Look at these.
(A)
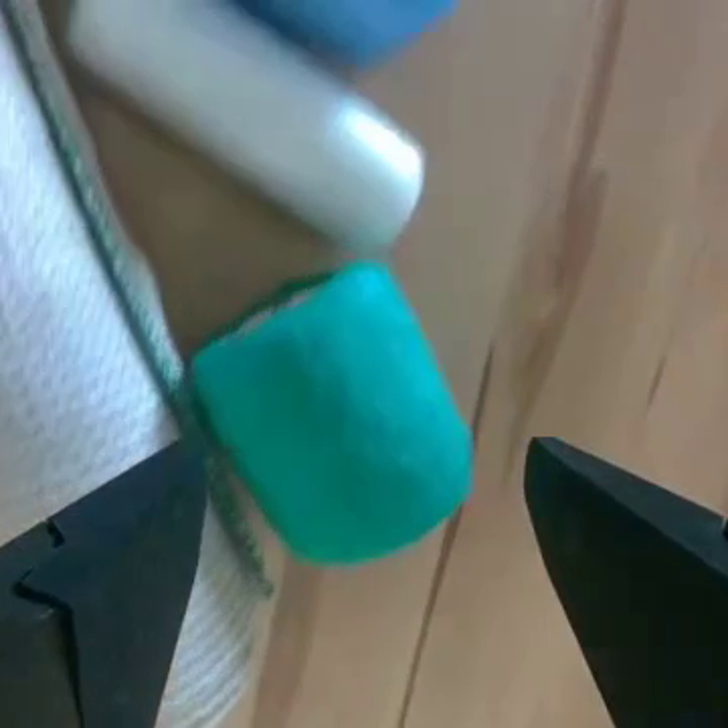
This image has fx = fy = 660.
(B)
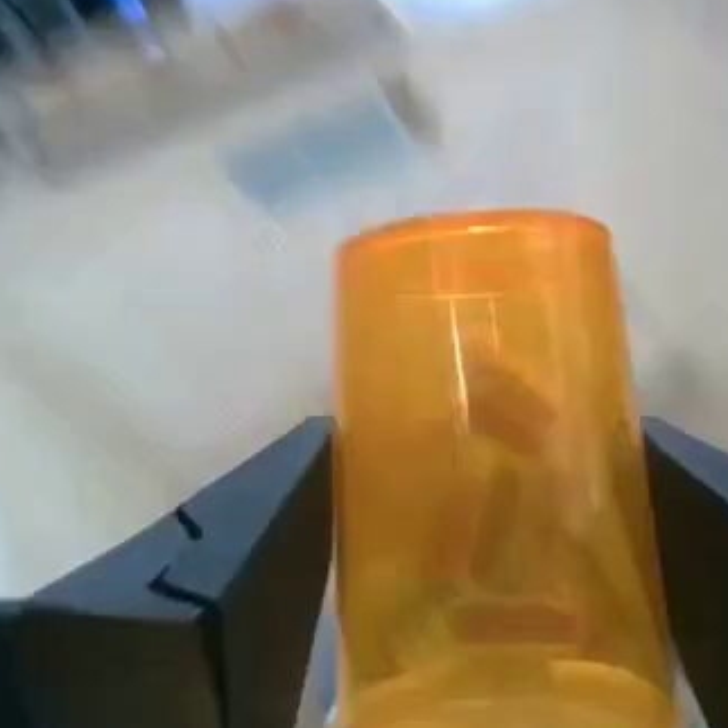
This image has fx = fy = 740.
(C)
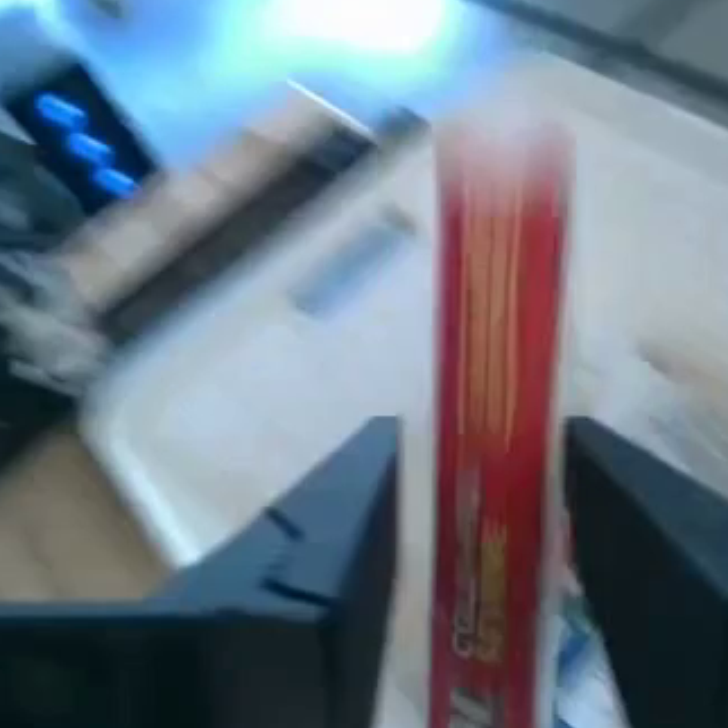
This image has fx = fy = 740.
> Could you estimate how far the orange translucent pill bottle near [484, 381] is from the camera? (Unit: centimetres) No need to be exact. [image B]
It's 9 centimeters away.
